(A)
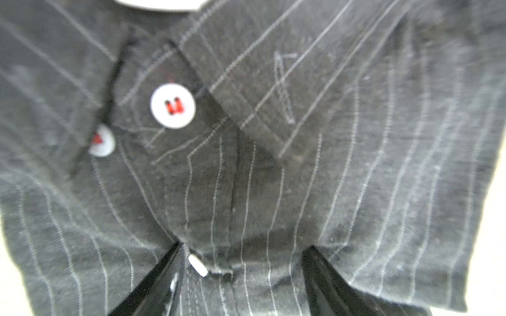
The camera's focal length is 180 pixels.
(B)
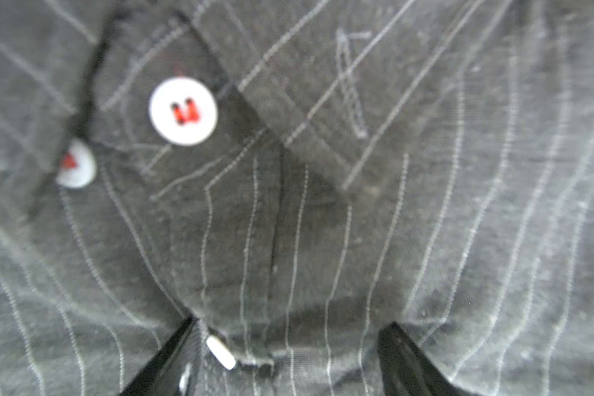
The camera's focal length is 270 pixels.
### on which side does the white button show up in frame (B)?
left

